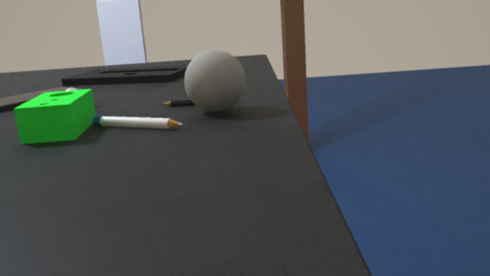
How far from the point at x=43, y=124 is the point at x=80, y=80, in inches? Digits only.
15.0

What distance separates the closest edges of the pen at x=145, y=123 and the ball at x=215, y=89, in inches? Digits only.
1.8

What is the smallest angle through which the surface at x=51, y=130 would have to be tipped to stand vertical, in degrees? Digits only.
0

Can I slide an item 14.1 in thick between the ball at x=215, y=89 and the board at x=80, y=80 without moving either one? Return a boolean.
false

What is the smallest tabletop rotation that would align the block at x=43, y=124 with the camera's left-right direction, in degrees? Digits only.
86

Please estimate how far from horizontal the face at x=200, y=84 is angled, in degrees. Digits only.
87

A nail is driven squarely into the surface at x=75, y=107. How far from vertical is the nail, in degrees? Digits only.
90

